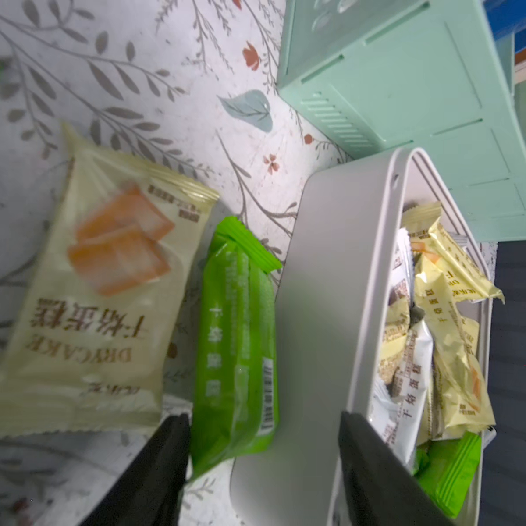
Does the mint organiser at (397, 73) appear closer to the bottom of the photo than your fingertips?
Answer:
No.
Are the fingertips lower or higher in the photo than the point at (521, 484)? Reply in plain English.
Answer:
The fingertips are higher in the photo.
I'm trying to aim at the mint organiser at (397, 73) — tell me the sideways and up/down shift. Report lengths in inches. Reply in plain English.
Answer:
Getting the TCP in line with the mint organiser at (397, 73) takes 2.5 inches right and 3.9 inches up.
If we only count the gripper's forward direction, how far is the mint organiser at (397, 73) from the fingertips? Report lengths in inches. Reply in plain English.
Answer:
Along where the gripper points, the separation between its tips and the mint organiser at (397, 73) is 3.7 inches.
